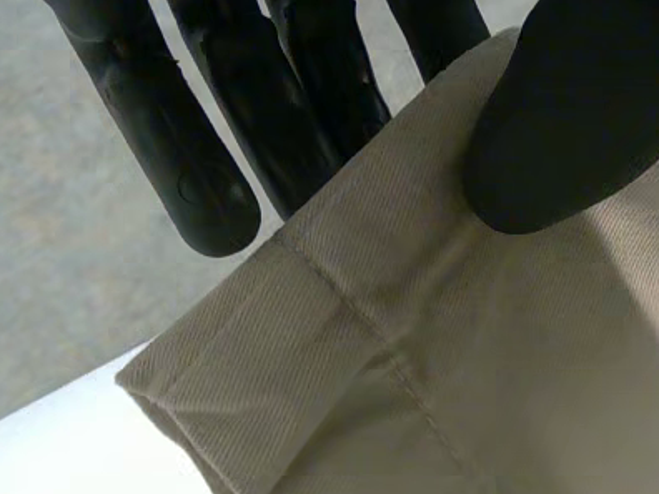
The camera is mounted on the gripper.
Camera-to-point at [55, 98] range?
~60.0 cm.
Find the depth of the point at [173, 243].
~65.5 cm.
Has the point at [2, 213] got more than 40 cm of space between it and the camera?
Yes.
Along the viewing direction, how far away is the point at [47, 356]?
~64.6 cm.
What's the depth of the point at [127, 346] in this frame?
~66.3 cm.
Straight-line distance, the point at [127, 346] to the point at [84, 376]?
~4.8 cm.
